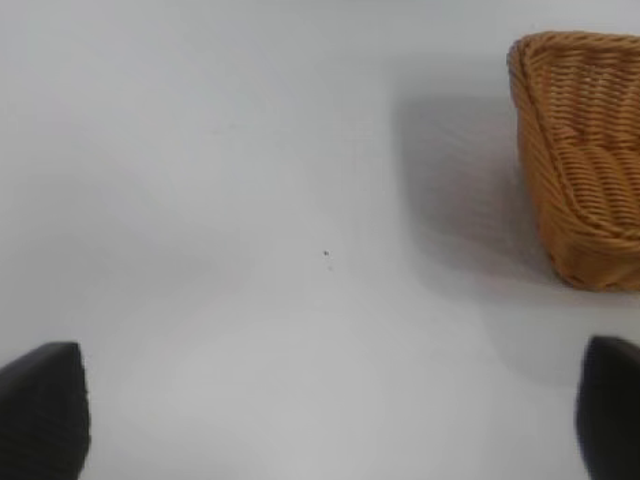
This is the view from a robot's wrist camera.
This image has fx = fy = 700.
<question>Estimate the distance from the camera to point (217,182). (in m) Just the number.</question>
<answer>0.503</answer>
<question>Estimate the distance from the camera to point (45,229). (in m) Just the number.</question>
<answer>0.465</answer>
<question>Estimate the distance from the camera to point (261,201). (in m) Just the number.</question>
<answer>0.493</answer>
